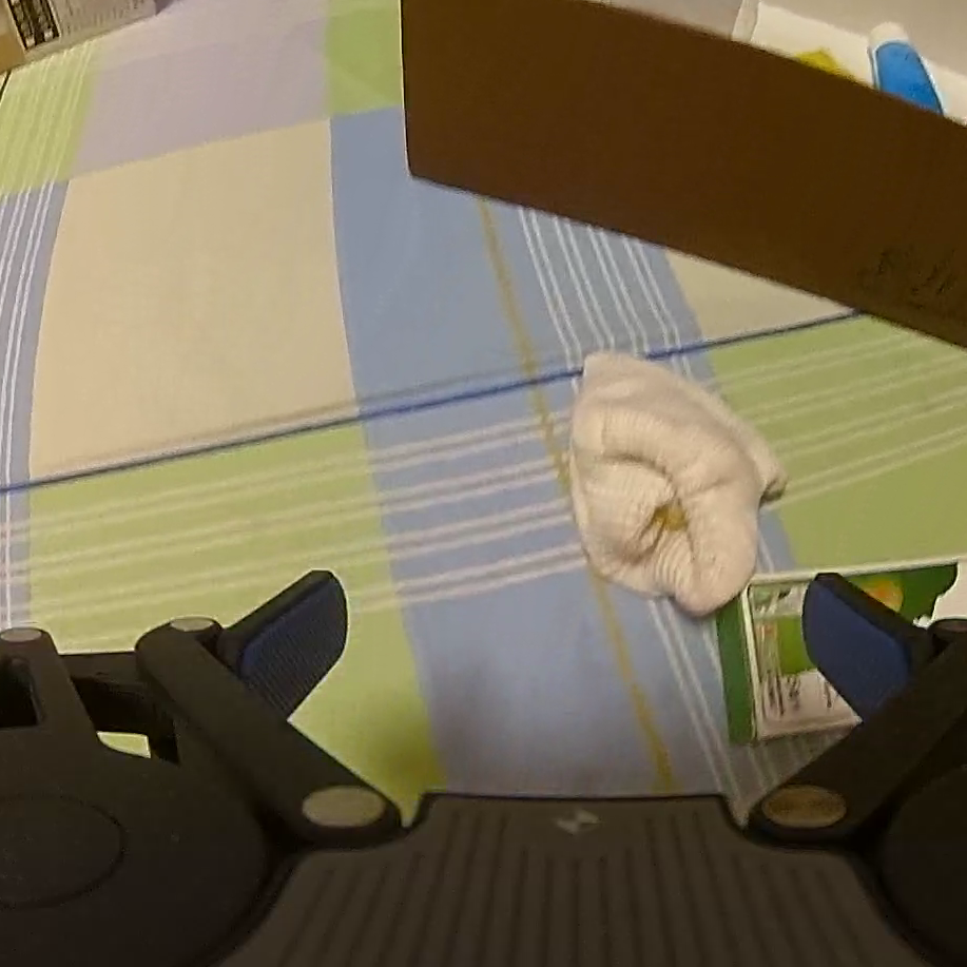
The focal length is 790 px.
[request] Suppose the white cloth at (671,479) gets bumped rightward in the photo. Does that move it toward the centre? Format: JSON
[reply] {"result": "no"}
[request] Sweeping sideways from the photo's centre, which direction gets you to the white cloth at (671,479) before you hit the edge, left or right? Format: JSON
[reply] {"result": "right"}
